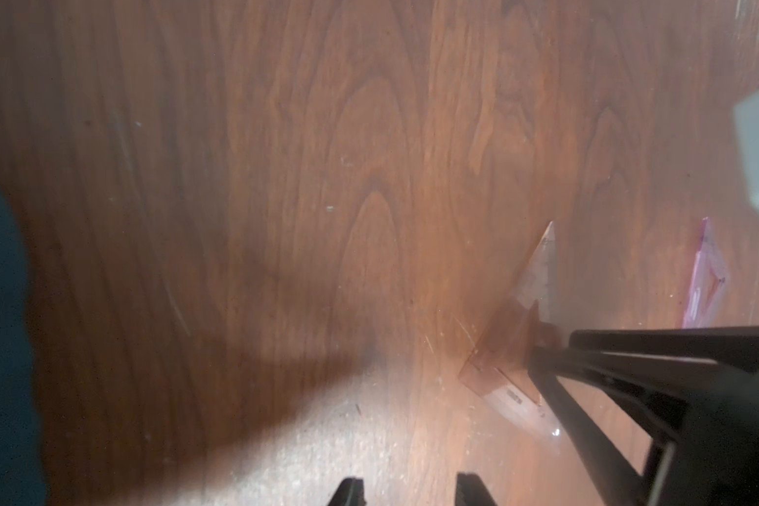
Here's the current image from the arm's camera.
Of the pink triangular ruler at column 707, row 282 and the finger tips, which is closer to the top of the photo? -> The pink triangular ruler at column 707, row 282.
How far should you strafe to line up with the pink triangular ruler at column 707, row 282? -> Right: 0.219 m.
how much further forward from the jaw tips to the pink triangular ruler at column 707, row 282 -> About 0.160 m.
